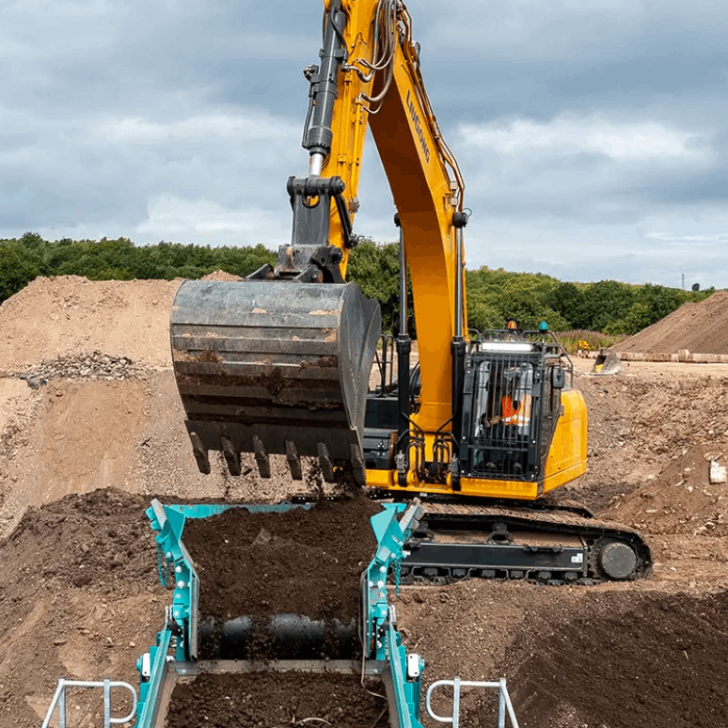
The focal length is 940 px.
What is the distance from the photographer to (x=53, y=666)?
27.6 ft

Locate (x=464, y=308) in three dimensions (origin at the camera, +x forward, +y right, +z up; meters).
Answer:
(10.13, 1.07, 0.59)

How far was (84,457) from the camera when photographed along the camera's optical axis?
1956 cm

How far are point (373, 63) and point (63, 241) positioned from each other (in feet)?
163

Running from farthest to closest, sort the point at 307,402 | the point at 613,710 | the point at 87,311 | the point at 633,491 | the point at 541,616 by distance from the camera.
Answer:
the point at 87,311, the point at 633,491, the point at 541,616, the point at 613,710, the point at 307,402

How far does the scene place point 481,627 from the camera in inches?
341

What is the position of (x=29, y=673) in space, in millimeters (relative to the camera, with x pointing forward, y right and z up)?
(8351, -2966, -2747)

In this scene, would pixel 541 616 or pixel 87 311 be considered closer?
pixel 541 616

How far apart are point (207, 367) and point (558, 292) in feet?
174

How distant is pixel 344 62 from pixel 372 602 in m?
3.66

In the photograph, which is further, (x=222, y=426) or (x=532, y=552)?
(x=532, y=552)

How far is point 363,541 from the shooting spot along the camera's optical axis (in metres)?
5.60

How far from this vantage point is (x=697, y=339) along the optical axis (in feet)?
125

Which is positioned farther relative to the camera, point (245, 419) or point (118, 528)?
point (118, 528)

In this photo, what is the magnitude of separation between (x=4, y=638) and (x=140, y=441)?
10.8m

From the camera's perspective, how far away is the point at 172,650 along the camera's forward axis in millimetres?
5233

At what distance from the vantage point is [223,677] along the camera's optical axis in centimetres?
514

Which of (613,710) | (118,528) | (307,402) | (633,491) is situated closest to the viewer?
(307,402)

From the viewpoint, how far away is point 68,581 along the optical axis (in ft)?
34.1

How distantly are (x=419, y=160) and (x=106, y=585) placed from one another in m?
5.56

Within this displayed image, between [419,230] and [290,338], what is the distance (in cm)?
474

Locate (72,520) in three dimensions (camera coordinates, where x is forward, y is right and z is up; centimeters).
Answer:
(1272, -394, -212)

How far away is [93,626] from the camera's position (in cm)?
897
